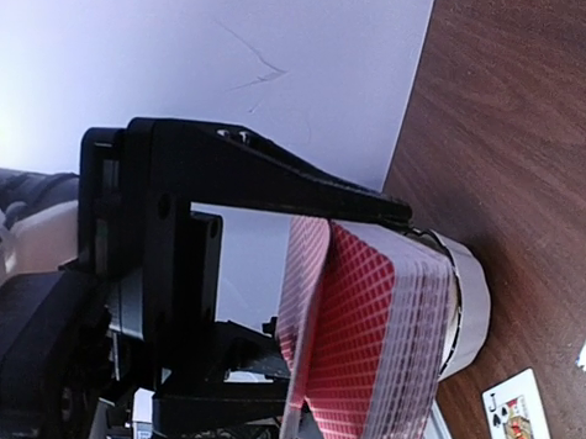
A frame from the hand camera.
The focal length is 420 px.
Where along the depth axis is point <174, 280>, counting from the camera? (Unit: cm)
15.1 cm.
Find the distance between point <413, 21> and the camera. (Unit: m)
0.458 m.
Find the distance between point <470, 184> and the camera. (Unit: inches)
13.9 in.
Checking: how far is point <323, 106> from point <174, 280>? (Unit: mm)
412 mm.
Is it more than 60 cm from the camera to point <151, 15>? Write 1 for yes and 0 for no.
0
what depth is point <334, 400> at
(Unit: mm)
107 mm.
